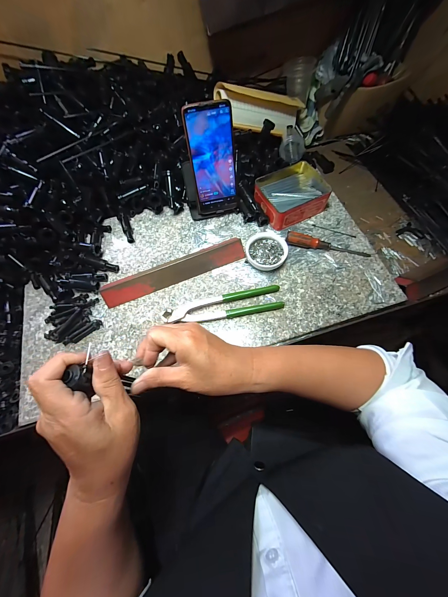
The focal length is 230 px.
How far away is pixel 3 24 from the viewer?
1.262 feet

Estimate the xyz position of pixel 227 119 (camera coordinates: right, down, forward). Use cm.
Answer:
(0.6, -28.5, 36.8)

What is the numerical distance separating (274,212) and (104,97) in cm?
39.0

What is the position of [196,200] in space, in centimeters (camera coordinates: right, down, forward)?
(-5.3, -18.9, 44.9)

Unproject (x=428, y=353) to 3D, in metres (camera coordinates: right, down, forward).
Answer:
(0.801, 0.214, 0.908)

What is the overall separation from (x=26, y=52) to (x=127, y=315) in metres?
0.505

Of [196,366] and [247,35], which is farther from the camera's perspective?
[247,35]

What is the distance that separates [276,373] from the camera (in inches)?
9.91

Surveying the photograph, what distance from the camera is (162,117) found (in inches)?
17.80

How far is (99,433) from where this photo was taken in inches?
6.87

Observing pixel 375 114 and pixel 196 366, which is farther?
pixel 375 114

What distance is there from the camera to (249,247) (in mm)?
421

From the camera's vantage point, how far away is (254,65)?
528 millimetres

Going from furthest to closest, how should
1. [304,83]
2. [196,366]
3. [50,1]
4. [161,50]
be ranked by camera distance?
1. [304,83]
2. [161,50]
3. [50,1]
4. [196,366]

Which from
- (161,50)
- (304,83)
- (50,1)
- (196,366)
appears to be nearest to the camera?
(196,366)

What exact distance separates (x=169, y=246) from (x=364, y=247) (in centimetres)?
37.2

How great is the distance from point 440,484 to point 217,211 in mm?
461

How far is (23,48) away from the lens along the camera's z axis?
0.410 meters

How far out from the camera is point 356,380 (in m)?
0.269

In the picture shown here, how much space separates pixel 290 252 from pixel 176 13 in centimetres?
50.1

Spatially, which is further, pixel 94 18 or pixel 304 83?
pixel 304 83

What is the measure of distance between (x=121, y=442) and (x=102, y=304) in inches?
11.07

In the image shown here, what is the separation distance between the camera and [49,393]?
16.4 cm
